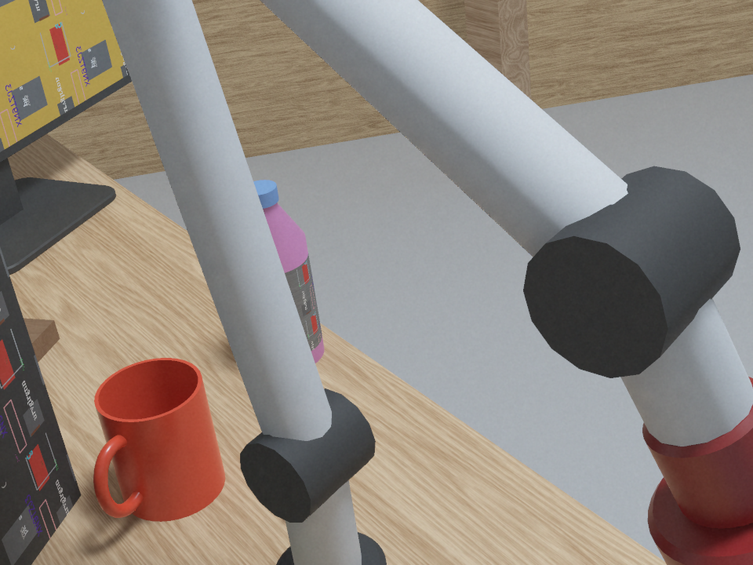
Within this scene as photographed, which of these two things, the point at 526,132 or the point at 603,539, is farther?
the point at 603,539

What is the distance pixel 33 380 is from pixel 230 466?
0.572 feet

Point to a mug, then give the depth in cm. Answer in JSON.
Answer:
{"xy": [158, 448], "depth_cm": 81.7}

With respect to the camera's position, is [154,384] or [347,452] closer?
[347,452]

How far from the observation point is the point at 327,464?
0.667 meters

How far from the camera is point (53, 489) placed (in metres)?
0.851

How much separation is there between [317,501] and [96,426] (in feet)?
1.208

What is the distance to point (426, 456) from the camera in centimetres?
88.2

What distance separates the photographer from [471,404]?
91.31 inches

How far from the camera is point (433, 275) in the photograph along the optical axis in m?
2.800

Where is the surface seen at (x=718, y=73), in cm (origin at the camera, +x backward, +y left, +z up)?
(-367.6, -112.8, 69.0)

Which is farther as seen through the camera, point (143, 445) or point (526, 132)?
point (143, 445)

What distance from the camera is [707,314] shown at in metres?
0.415

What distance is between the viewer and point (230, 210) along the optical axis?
0.611 m

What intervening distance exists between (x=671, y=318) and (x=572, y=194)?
6.0cm

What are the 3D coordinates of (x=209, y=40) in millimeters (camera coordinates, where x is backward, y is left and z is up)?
(-3386, 509, 736)

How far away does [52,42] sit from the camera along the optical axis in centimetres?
135.6

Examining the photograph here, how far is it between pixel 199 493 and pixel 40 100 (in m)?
0.685
